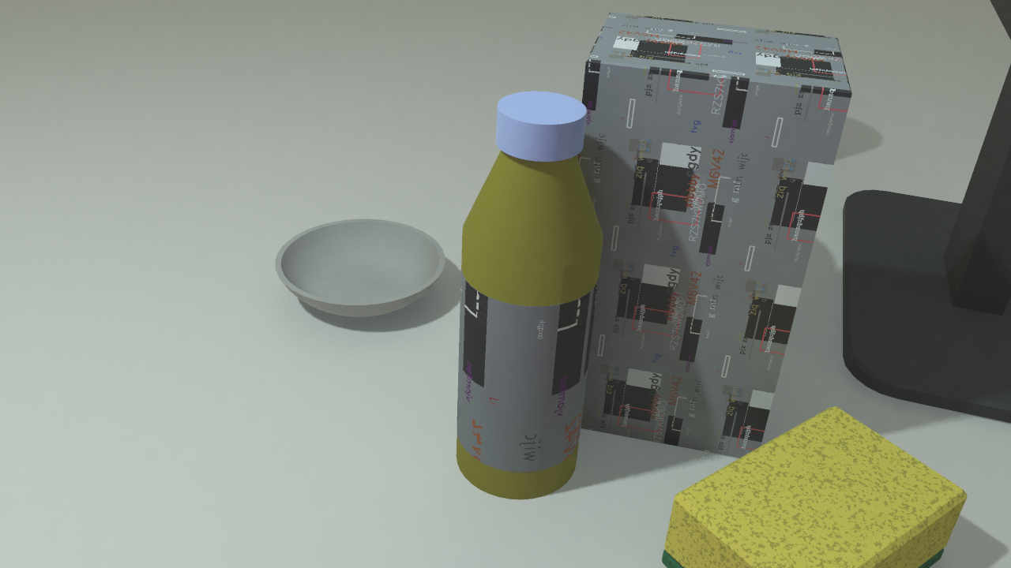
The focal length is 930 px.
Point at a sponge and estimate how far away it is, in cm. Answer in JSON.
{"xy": [816, 505], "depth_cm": 33.0}
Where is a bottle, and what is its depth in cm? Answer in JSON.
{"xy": [528, 303], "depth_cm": 32.3}
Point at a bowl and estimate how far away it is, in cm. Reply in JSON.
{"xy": [360, 266], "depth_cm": 51.2}
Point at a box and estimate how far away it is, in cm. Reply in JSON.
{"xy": [702, 219], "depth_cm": 34.6}
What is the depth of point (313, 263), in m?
0.503
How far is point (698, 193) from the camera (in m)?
0.341
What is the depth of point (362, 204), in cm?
58.1
